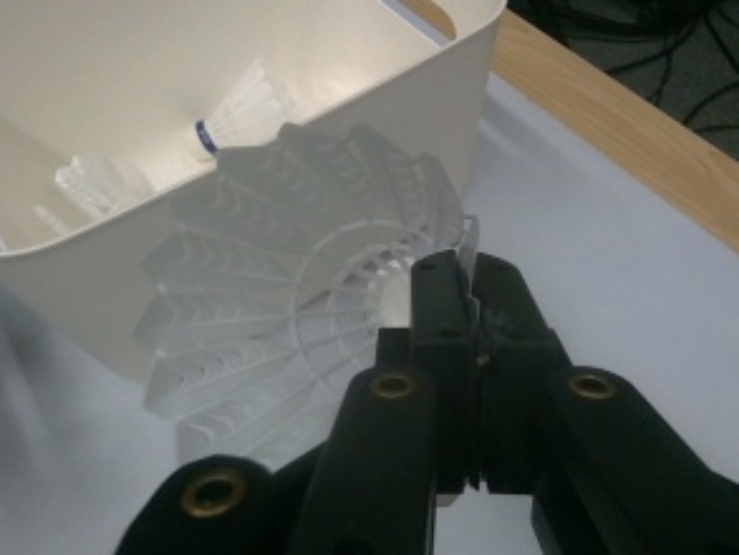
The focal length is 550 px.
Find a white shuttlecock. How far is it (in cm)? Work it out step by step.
Position in the image: (250, 112)
Endpoints: (202, 160), (278, 84)
Size in pixels = sqrt((278 - 202)^2 + (160 - 84)^2) = 107 px
Physical size ≈ 8.0 cm
Depth = focal length * physical size / size in pixels = 550 * 8.0 / 107 = 41.1 cm
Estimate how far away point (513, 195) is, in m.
0.381
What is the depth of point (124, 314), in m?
0.227
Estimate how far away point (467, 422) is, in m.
0.079
